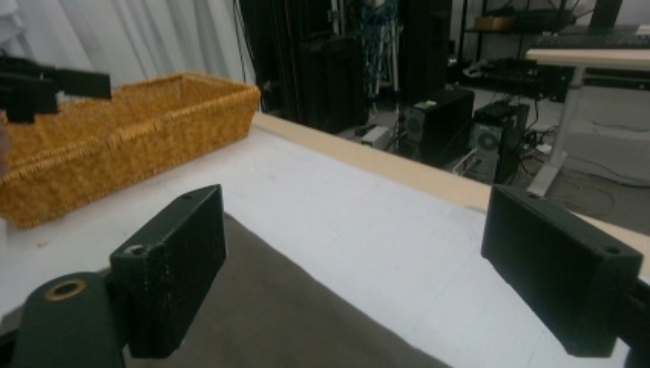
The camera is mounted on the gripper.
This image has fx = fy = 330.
Measured in 3D, the distance from the spot at pixel (203, 46) to the spot at pixel (313, 26) is 79 centimetres.
Relative to the camera, the spot at pixel (313, 26) sits at a depth of 227 centimetres.
Measured from the camera, the farther of the spot at pixel (66, 19) and the spot at pixel (276, 313) is the spot at pixel (66, 19).
Seen from the camera, the spot at pixel (521, 108) lies at a depth of 146 centimetres.
In this image, the depth of the spot at pixel (115, 52) is roughly 162 centimetres.
